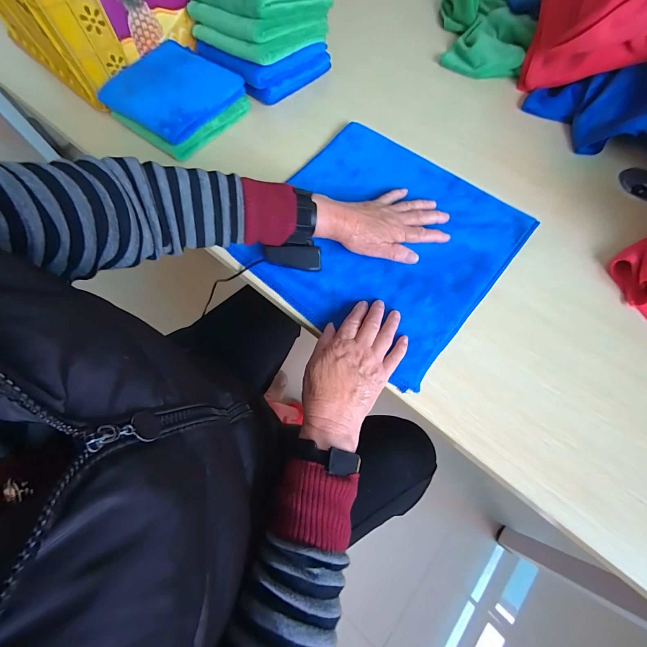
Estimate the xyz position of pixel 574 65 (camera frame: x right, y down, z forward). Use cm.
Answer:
(41.7, -42.8, 49.5)

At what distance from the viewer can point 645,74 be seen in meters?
0.46

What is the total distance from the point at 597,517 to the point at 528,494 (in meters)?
0.07

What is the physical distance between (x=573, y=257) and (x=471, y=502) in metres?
0.96

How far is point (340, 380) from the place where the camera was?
303 mm

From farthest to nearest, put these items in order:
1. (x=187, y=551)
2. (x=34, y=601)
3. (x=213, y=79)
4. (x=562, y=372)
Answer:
1. (x=213, y=79)
2. (x=562, y=372)
3. (x=187, y=551)
4. (x=34, y=601)

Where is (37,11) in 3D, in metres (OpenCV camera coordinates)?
(-0.404, -0.441, 0.421)

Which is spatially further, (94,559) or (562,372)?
(562,372)

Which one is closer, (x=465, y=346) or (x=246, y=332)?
(x=465, y=346)

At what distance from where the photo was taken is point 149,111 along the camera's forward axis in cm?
44.7

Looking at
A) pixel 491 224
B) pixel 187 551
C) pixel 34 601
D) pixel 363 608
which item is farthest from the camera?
pixel 363 608

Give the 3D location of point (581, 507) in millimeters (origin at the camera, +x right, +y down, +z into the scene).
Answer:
(258, 183, 297)

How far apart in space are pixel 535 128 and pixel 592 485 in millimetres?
560

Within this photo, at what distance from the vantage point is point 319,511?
24.4cm

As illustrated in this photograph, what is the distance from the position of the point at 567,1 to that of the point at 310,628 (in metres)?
0.90

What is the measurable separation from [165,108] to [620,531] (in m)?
0.76

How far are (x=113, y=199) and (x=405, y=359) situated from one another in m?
0.33

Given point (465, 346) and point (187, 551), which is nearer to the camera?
point (187, 551)

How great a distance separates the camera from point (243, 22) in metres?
0.46

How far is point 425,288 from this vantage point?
1.252ft

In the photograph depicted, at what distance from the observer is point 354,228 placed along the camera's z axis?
0.36 metres

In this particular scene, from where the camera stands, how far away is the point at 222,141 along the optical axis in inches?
19.81

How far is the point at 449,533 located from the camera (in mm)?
1004
